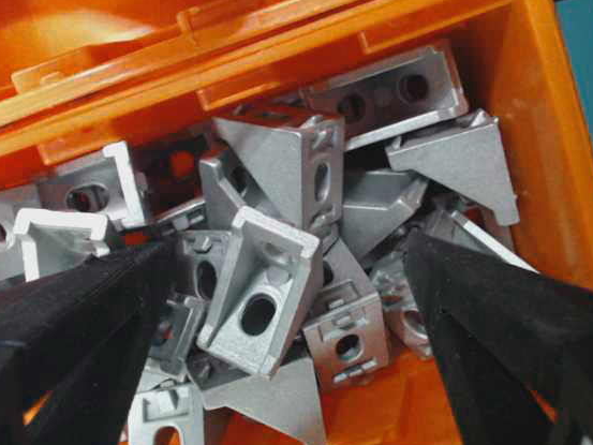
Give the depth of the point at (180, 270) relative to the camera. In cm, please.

17.4

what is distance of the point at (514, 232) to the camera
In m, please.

0.192

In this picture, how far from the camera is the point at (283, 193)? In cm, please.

16.2

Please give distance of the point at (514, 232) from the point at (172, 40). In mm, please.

107

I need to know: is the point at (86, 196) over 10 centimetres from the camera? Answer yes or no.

yes

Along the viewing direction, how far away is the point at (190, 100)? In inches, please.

5.9

